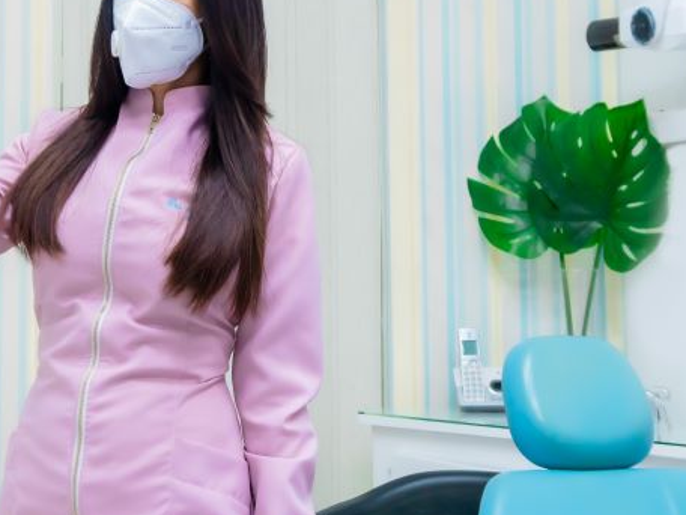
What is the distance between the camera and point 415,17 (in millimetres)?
2834

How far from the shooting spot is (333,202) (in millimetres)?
2776

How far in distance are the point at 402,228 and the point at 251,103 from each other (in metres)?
1.48

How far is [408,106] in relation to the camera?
282cm

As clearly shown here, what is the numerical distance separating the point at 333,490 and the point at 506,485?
1.21m

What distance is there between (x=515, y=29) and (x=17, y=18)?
1.28 metres

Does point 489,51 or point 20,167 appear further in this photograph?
point 489,51

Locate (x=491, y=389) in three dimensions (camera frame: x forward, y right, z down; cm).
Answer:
(274, 35, 32)

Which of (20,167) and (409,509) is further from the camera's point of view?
(409,509)

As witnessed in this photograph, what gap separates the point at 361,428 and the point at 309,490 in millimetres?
1467

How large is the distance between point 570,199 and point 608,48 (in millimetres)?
356

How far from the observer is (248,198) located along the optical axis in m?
1.27

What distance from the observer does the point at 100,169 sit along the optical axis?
131 centimetres

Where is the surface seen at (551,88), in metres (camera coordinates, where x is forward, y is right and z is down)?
(2.94, 0.53, -0.44)

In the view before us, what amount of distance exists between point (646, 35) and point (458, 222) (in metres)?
0.69

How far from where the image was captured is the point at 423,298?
9.26 ft

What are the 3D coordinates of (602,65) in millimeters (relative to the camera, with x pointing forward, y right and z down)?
(2970, 670, -506)

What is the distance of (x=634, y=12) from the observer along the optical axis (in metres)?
2.39

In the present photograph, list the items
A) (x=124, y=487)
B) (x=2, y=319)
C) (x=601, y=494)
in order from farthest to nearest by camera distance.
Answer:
(x=2, y=319), (x=601, y=494), (x=124, y=487)

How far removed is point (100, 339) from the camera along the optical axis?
1.23m

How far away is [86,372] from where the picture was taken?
1.23m

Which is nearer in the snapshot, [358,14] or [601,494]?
[601,494]

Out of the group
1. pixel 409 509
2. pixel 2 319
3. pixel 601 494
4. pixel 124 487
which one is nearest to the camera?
pixel 124 487
